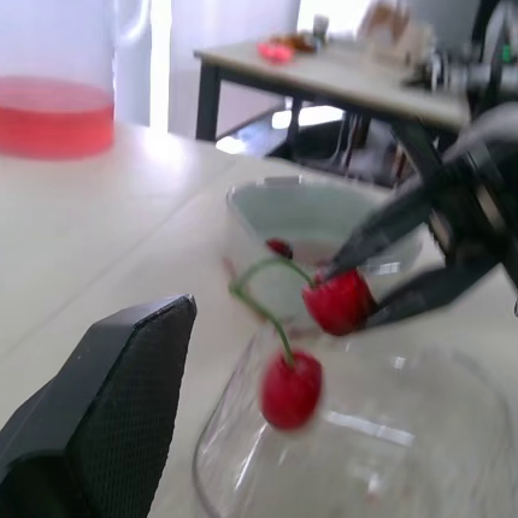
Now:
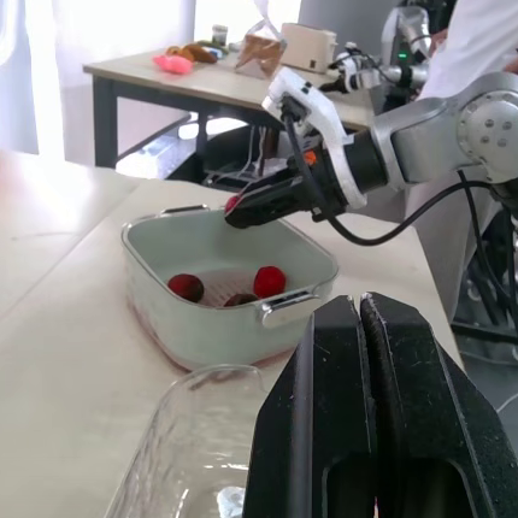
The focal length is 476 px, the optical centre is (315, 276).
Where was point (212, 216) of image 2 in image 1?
[307, 190]
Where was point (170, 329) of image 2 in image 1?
[262, 282]
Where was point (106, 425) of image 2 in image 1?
[201, 358]
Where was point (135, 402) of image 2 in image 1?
[226, 343]
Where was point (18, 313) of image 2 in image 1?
[132, 258]
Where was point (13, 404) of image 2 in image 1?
hidden
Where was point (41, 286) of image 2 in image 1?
[152, 238]
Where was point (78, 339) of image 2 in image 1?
[181, 285]
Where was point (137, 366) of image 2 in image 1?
[230, 314]
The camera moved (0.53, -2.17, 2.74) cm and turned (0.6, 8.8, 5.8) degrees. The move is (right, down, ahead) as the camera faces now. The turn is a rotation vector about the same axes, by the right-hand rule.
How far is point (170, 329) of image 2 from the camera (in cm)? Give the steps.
In image 1: (262, 282)
Lens distortion: small
Corrected for the turn = (262, 282) rotated by (-0.6, -8.8, -5.8) degrees = (187, 297)
Disparity in y = 297 - 329 = -32 px
Pixels from centre = 297 - 276 = 21 px
Depth = (focal length * move down - pixels from centre * move ahead) / disparity = (476 * (-2.17) - 21 * 2.74) / (-32) = (-1032.92 - 57.54) / (-32) = -1090.46 / (-32) = 34.1 cm
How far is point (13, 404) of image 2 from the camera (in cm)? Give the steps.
In image 1: hidden, so can't triangulate
Depth: about 30.5 cm
